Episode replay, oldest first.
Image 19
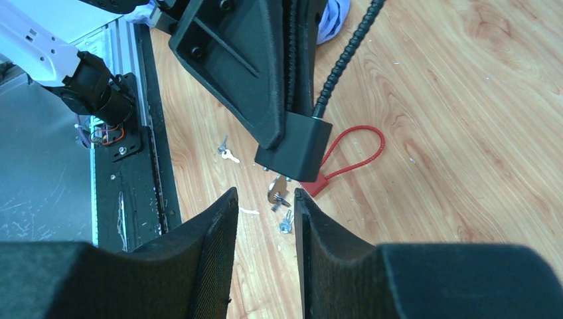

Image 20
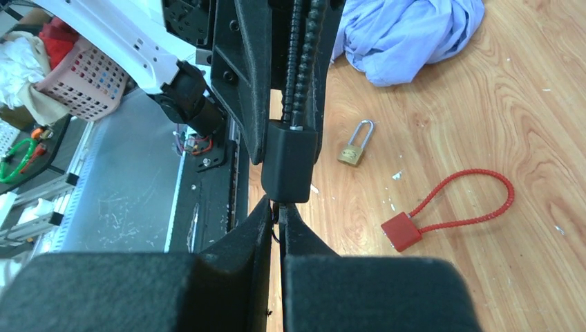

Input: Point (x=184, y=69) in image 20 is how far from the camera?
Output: That's 0.482 metres.
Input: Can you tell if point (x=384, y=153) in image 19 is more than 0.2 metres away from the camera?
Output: yes
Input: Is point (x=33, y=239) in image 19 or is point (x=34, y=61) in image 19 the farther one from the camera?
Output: Point (x=33, y=239) in image 19, by depth.
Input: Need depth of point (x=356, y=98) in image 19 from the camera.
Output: I'd say 0.448 metres.
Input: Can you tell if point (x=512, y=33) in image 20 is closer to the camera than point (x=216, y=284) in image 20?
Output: no
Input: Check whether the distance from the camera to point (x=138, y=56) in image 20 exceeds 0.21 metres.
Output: yes
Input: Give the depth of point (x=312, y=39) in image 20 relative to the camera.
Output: It's about 0.108 metres away.
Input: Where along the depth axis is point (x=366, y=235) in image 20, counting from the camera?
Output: That's 0.357 metres.
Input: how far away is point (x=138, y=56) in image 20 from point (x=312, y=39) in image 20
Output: roughly 0.400 metres
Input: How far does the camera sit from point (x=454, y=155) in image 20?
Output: Roughly 0.352 metres from the viewpoint.
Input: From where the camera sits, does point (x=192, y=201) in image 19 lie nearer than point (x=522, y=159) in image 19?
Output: no
